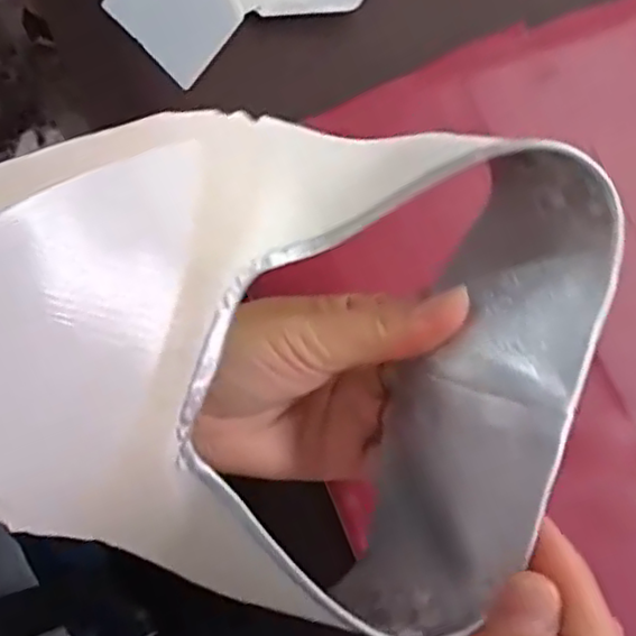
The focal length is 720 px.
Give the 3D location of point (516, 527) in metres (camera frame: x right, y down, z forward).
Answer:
(0.058, 0.062, 0.216)

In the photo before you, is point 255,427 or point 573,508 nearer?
point 255,427

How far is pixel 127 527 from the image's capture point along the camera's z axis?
0.782ft

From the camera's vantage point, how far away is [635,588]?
301mm

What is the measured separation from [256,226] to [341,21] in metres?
0.193

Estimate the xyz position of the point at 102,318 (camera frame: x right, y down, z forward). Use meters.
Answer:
(-0.058, 0.000, 0.191)

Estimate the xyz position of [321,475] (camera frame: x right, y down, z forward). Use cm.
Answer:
(0.1, 5.9, 26.9)

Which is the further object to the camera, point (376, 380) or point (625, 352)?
point (625, 352)

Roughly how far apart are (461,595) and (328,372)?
83mm

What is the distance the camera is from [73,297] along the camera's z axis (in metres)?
0.185

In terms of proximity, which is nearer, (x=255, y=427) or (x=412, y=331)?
(x=412, y=331)

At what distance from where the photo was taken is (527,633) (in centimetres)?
20.7

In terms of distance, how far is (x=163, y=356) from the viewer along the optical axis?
0.207m

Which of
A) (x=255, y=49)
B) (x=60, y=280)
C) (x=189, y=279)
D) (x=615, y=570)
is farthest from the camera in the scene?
(x=255, y=49)

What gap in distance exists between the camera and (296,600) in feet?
0.882

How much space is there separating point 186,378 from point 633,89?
25.5 centimetres

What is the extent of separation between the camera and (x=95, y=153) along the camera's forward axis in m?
0.179

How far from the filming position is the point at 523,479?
0.698 feet

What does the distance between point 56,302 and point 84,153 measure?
0.039 meters

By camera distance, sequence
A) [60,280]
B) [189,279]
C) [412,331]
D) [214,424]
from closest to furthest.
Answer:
1. [60,280]
2. [189,279]
3. [412,331]
4. [214,424]

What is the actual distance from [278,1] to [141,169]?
0.221 m

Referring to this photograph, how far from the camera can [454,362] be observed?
21.7cm

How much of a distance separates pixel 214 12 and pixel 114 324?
0.769 feet
